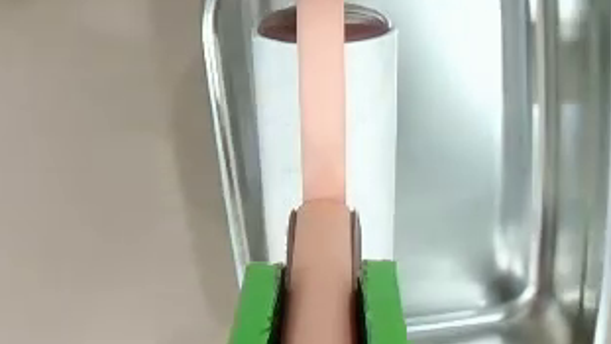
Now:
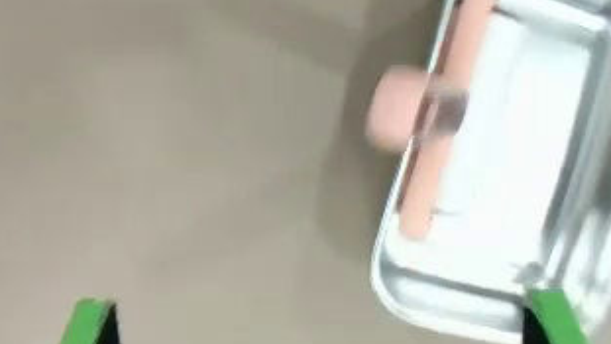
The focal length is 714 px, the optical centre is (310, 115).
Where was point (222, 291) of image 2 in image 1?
out of view
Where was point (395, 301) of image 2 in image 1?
out of view
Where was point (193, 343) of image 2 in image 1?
out of view
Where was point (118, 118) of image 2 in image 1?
out of view
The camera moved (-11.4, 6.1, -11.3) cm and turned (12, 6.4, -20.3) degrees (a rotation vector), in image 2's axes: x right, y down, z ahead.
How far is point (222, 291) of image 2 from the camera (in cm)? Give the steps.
Match in image 1: out of view, so can't triangulate
Estimated depth: about 38.8 cm
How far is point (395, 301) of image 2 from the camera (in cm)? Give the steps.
Match in image 1: out of view, so can't triangulate
Estimated depth: about 33.8 cm
